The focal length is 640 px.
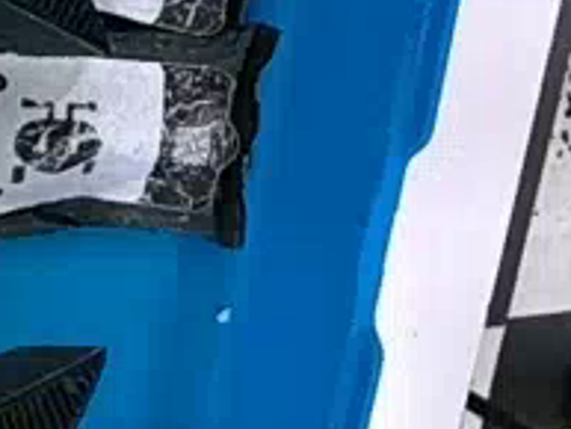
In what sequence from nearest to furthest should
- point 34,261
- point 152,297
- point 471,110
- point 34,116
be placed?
1. point 34,116
2. point 34,261
3. point 152,297
4. point 471,110

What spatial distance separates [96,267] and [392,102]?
140 millimetres

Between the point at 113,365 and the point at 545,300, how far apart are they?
1.86 meters

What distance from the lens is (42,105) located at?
0.733 ft

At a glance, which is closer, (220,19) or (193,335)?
(220,19)

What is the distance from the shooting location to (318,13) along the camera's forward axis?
273 mm

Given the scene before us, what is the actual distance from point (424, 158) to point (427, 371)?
14.2 centimetres

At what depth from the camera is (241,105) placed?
0.857 ft

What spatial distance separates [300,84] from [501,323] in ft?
5.53

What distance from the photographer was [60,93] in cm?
22.5

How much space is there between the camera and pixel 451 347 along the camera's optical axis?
0.42 metres

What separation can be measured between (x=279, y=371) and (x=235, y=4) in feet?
0.52

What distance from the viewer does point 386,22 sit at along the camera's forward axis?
251 mm

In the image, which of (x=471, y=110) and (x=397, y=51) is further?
(x=471, y=110)

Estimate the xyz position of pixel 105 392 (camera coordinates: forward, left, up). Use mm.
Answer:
(288, 79, -78)

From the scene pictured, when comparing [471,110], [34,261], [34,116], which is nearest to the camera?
[34,116]

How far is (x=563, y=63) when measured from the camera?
1.68 meters

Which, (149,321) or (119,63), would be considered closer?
(119,63)

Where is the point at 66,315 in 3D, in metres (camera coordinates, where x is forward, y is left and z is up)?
(0.270, 0.090, -0.041)

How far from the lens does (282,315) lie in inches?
11.35

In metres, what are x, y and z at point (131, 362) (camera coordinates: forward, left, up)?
(0.293, 0.068, -0.066)

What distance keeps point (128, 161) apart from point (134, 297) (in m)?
0.07

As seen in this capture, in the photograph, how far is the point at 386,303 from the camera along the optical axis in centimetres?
36.9
